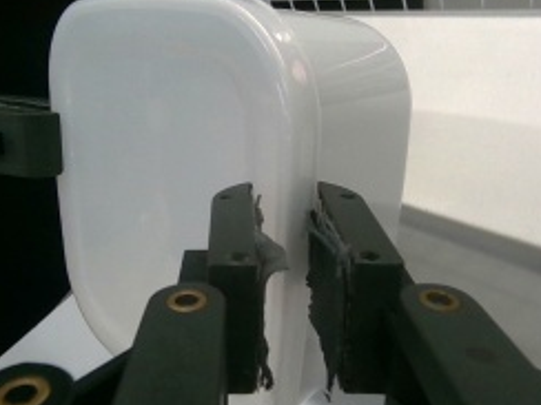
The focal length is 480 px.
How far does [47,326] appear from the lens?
51.1 centimetres

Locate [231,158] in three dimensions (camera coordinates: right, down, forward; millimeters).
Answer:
(-10, -11, 120)

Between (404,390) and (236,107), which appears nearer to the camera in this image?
(404,390)

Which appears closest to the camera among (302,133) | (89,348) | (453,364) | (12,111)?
(453,364)

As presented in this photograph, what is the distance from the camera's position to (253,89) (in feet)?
0.34

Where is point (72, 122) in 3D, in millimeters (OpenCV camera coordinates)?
(-70, -28, 166)

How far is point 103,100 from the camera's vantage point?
0.504 ft

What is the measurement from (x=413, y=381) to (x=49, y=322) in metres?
0.53

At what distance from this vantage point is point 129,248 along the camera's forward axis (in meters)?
0.17

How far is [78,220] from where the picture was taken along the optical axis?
179 millimetres

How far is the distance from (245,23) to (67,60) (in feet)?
0.29

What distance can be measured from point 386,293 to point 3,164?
14.4 centimetres

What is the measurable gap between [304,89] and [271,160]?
0.02 meters

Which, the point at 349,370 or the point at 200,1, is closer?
the point at 349,370

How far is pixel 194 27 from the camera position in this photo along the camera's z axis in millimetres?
111

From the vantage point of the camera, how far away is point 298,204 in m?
0.11

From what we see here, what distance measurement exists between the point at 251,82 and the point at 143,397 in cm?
7.1

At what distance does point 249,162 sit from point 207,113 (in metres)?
0.02

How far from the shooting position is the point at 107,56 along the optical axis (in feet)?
0.47

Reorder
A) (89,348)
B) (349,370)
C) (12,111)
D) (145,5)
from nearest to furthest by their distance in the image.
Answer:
(349,370)
(145,5)
(12,111)
(89,348)

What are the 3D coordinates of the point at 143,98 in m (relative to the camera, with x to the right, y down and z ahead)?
(-0.037, -0.030, 0.138)

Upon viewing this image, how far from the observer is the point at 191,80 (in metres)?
0.12
